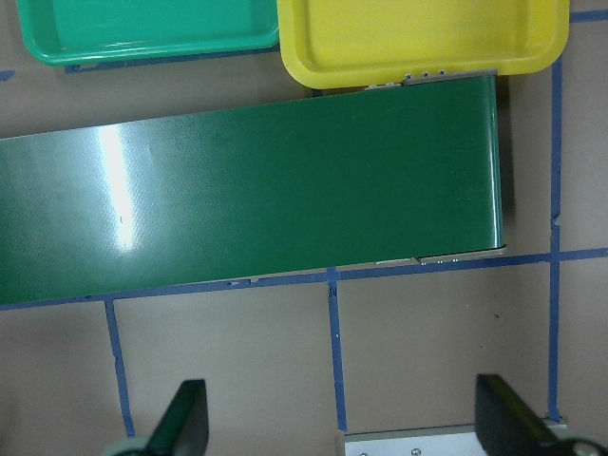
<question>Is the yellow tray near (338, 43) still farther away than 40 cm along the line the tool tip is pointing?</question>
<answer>No.</answer>
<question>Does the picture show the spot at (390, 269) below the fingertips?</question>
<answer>No.</answer>
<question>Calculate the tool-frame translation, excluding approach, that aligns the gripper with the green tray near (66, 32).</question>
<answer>You'd move 24.8 cm to the left and 21.9 cm up.</answer>
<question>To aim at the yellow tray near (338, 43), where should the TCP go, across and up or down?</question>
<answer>1.9 cm to the right and 20.8 cm up.</answer>
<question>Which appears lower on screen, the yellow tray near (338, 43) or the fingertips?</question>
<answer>In the camera image, the fingertips appear lower than the yellow tray near (338, 43).</answer>
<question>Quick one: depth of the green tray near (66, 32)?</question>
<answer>The depth is 43.3 cm.</answer>
